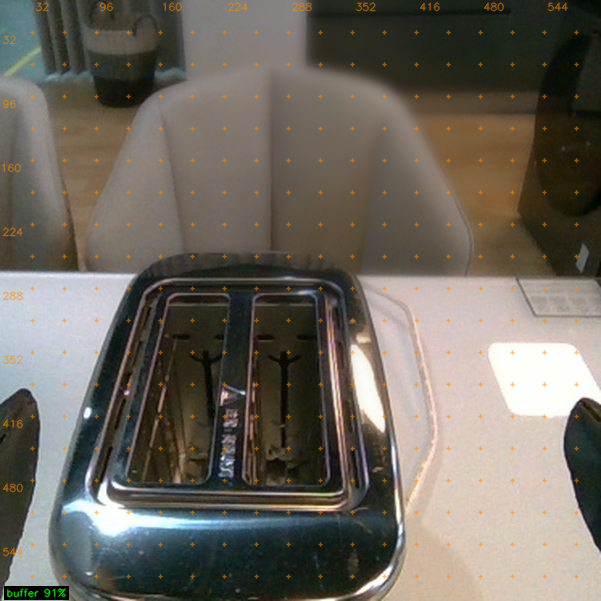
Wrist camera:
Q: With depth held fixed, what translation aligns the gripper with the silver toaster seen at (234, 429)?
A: 15 mm to the left, then 150 mm down
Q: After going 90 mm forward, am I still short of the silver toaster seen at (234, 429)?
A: yes
